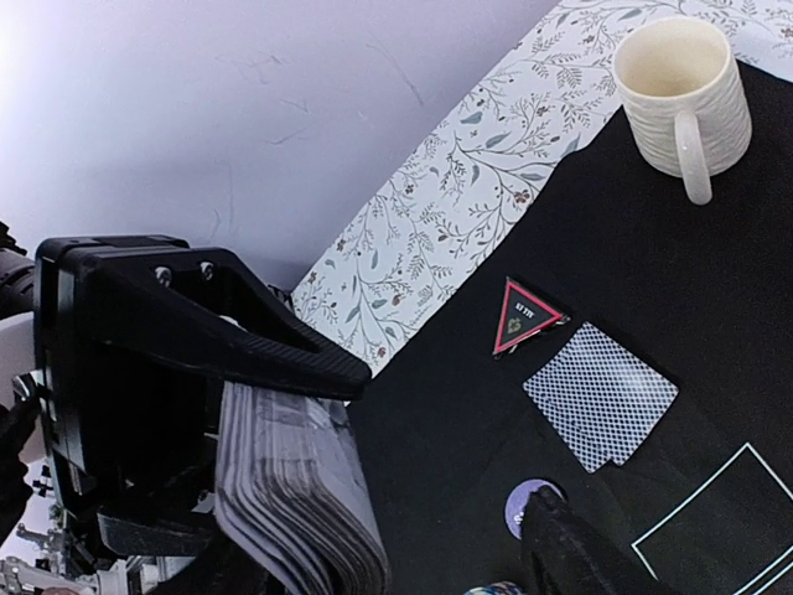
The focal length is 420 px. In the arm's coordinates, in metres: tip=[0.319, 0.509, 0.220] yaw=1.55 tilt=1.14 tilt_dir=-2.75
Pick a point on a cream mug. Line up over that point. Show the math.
Cream mug: at (675, 67)
Spot straight below the gripper: (619, 497)
Offset right in the picture ≈ 0.153 m
Offset up in the picture ≈ 0.274 m
Picture right, in the arm's axes = (cos(yaw), sin(yaw)) = (cos(1.55), sin(1.55)) = (0.021, 1.000)
Picture up, in the arm's axes = (-sin(yaw), cos(yaw)) = (-1.000, 0.021)
Move = offset right * picture right + offset up * picture up = 0.153 * (0.021, 1.000) + 0.274 * (-1.000, 0.021) = (-0.271, 0.159) m
Target = tip + move = (0.319, 0.509) + (-0.271, 0.159) = (0.048, 0.668) m
Distance to move = sqrt((-0.271)^2 + 0.159^2) = 0.314 m
Lined up before moving (within 0.02 m)? 0.314 >= 0.02, so no
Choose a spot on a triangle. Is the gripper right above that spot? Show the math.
Triangle: at (527, 315)
Spot straight below the gripper: (619, 497)
Offset right in the picture ≈ -0.043 m
Offset up in the picture ≈ 0.145 m
Picture right, in the arm's axes = (cos(yaw), sin(yaw)) = (cos(1.55), sin(1.55)) = (0.021, 1.000)
Picture up, in the arm's axes = (-sin(yaw), cos(yaw)) = (-1.000, 0.021)
Move = offset right * picture right + offset up * picture up = -0.043 * (0.021, 1.000) + 0.145 * (-1.000, 0.021) = (-0.146, -0.040) m
Target = tip + move = (0.319, 0.509) + (-0.146, -0.040) = (0.173, 0.469) m
Distance to move = sqrt((-0.146)^2 + (-0.040)^2) = 0.151 m
Lined up (within 0.02 m)? 0.151 >= 0.02, so no
